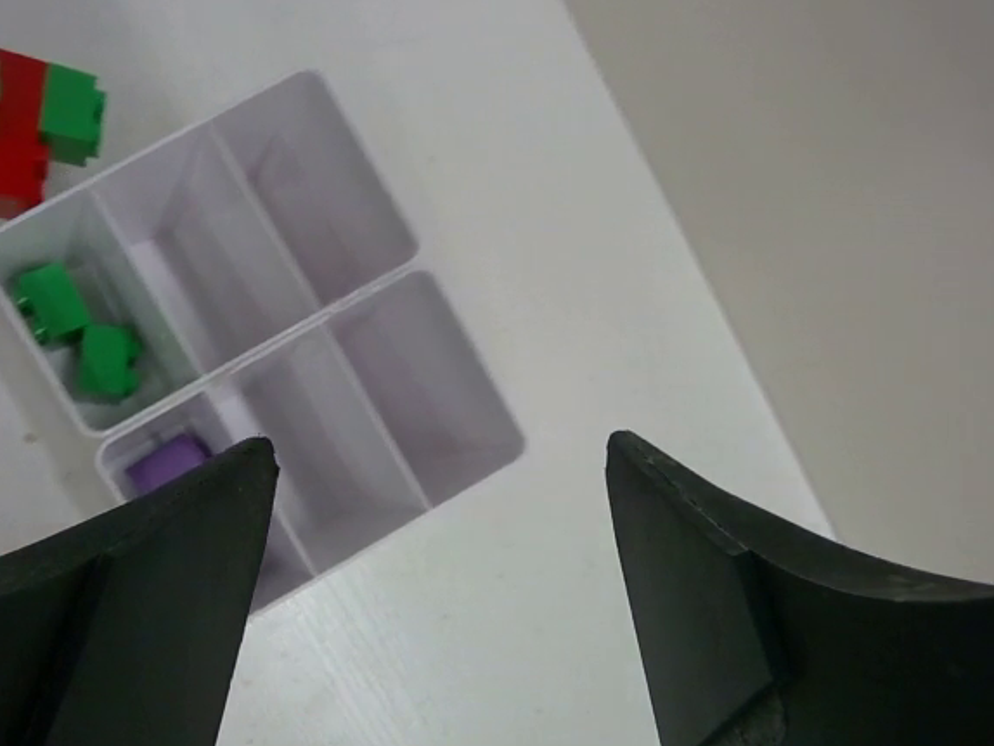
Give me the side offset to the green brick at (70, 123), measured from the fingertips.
16.4 cm to the left

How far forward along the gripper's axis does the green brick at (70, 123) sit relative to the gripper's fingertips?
~18.6 cm

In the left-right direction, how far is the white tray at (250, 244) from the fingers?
9.0 cm to the left

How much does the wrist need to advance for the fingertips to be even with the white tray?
~15.7 cm

